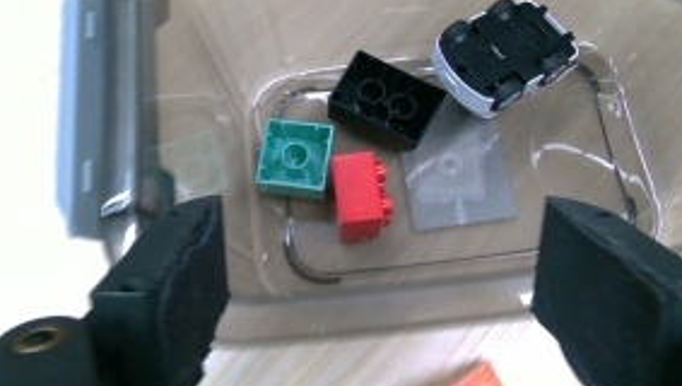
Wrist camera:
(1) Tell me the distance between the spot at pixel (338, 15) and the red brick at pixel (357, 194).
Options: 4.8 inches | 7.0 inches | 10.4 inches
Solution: 4.8 inches
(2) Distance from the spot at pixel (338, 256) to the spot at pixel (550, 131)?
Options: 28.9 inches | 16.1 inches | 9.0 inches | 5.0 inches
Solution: 5.0 inches
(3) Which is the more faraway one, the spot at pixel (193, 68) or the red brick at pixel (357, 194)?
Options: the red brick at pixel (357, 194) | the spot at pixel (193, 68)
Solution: the red brick at pixel (357, 194)
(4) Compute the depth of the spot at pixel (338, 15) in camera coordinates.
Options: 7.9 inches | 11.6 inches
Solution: 11.6 inches
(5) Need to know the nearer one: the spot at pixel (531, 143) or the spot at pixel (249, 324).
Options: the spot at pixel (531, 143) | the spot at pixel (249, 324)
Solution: the spot at pixel (249, 324)
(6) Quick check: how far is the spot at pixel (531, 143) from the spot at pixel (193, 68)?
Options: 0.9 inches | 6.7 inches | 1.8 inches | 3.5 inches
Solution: 6.7 inches
